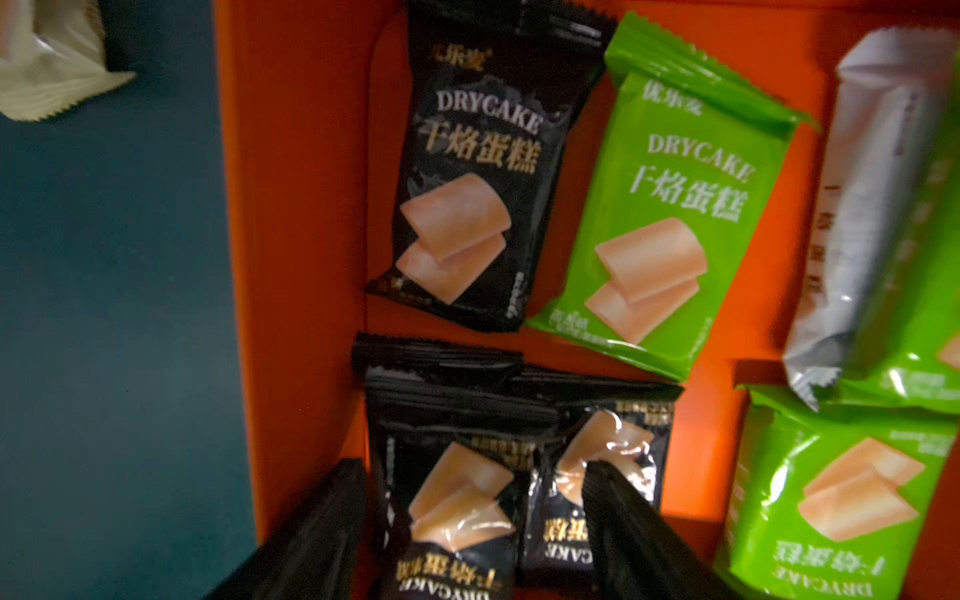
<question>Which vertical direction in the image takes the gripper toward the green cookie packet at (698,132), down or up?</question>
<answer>Up.</answer>
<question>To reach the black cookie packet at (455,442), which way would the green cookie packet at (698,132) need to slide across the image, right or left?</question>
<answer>Left.</answer>
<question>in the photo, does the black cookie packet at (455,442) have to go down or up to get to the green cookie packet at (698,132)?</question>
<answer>Up.</answer>
